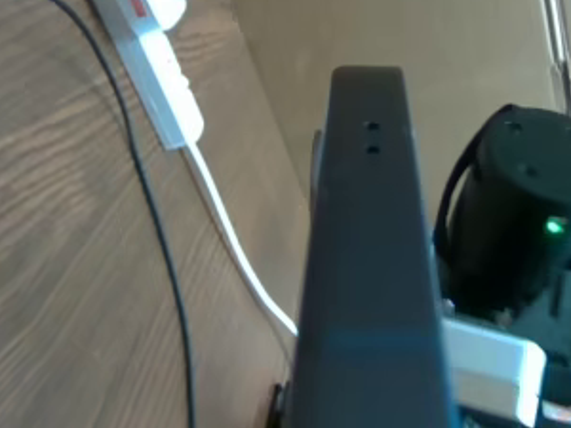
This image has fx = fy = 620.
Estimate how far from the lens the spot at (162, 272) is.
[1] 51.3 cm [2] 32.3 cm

[1] 51.3 cm

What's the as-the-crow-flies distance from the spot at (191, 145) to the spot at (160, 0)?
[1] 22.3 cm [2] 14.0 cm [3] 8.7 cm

[2] 14.0 cm

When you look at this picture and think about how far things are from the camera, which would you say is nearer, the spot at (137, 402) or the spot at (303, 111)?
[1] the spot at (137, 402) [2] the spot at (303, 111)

[1] the spot at (137, 402)

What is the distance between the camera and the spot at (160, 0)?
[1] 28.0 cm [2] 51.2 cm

[2] 51.2 cm

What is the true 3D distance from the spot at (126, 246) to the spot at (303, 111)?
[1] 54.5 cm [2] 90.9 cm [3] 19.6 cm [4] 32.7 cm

[1] 54.5 cm

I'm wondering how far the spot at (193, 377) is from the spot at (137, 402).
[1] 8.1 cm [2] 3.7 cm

[1] 8.1 cm

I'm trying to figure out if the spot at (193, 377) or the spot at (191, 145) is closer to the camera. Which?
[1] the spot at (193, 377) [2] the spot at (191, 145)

[1] the spot at (193, 377)

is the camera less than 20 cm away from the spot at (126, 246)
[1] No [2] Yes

[1] No

